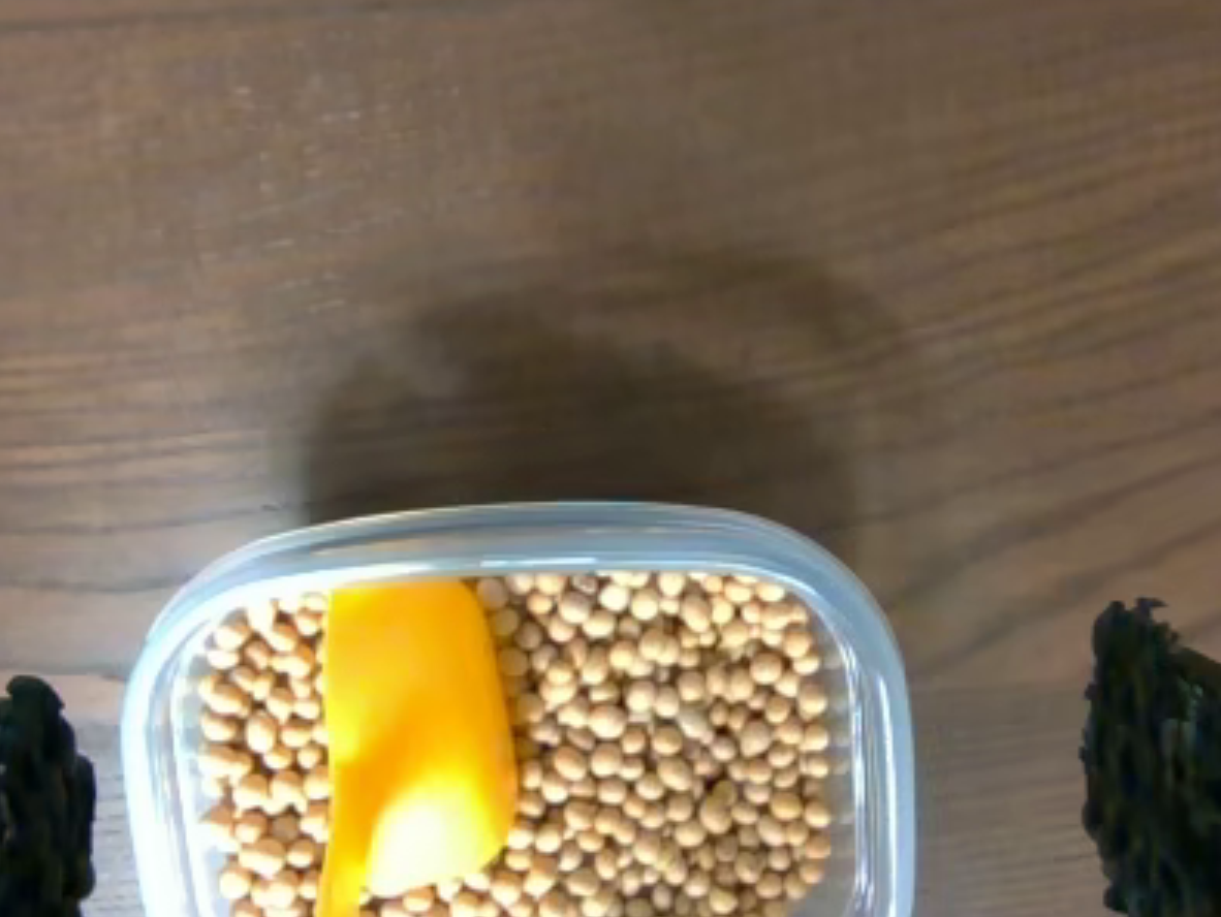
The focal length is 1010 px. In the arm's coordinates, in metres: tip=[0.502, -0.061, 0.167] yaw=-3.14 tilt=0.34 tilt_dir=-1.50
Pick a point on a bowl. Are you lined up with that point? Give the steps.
Bowl: at (457, 543)
Where the gripper would land: (563, 514)
Gap right in the picture ≈ -0.022 m
Gap up in the picture ≈ -0.006 m
Picture right, in the arm's axes = (cos(yaw), sin(yaw)) = (cos(-3.14), sin(-3.14)) = (-1.000, -0.002)
Picture up, in the arm's axes = (-sin(yaw), cos(yaw)) = (0.002, -1.000)
Move = gap right · picture right + gap up · picture up = -0.022 · (-1.000, -0.002) + (-0.006) · (0.002, -1.000) = (0.022, 0.006) m
Goal = tip + move = (0.502, -0.061) + (0.022, 0.006) = (0.524, -0.055) m
Length of the move = √(0.022² + 0.006²) = 0.023 m
Lined up (within 0.02 m)? 0.023 ≥ 0.02, so no
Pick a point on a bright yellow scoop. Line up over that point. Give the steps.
Bright yellow scoop: at (416, 717)
Where the gripper would land: (563, 514)
Gap right in the picture ≈ -0.028 m
Gap up in the picture ≈ -0.039 m
Picture right, in the arm's axes = (cos(yaw), sin(yaw)) = (cos(-3.14), sin(-3.14)) = (-1.000, -0.002)
Picture up, in the arm's axes = (-sin(yaw), cos(yaw)) = (0.002, -1.000)
Move = gap right · picture right + gap up · picture up = -0.028 · (-1.000, -0.002) + (-0.039) · (0.002, -1.000) = (0.028, 0.039) m
Goal = tip + move = (0.502, -0.061) + (0.028, 0.039) = (0.530, -0.022) m
Length of the move = √(0.028² + 0.039²) = 0.048 m
Lined up before the move (within 0.02 m)? 0.048 ≥ 0.02, so no
